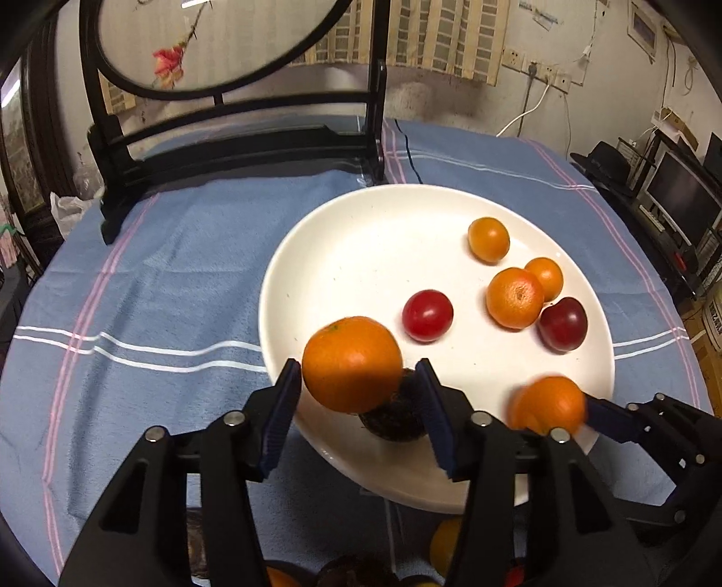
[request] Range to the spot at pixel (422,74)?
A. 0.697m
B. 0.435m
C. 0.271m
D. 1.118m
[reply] A
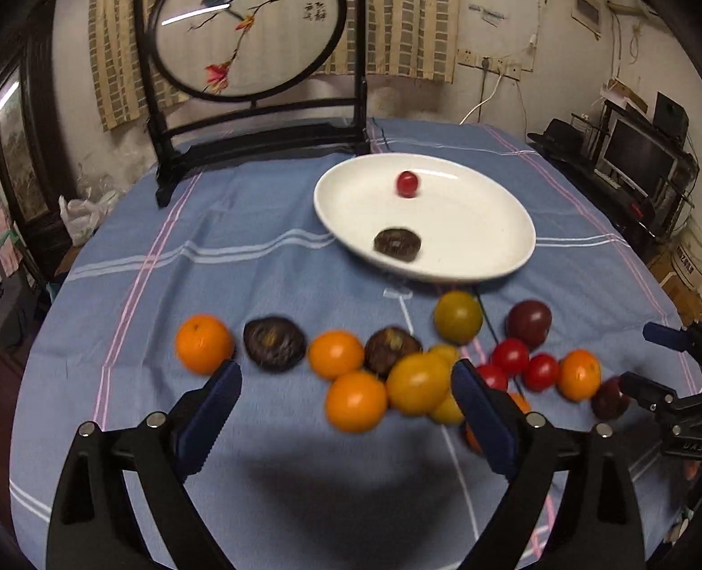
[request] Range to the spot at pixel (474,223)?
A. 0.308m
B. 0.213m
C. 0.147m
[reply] A
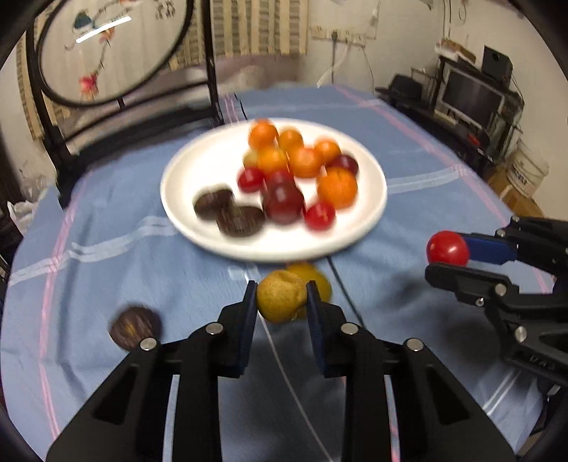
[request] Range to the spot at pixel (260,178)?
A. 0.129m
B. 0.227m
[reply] B
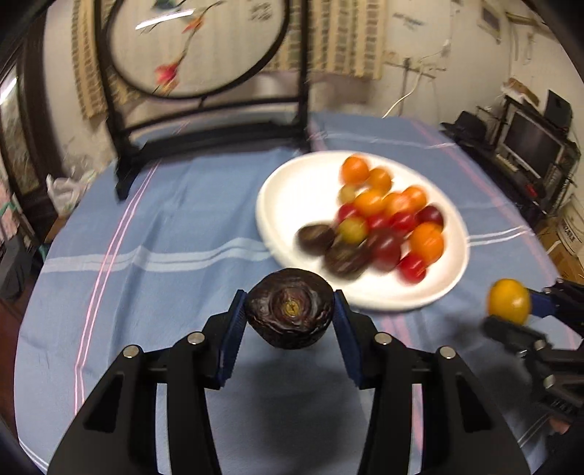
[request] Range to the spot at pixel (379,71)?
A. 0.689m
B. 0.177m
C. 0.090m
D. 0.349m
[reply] A
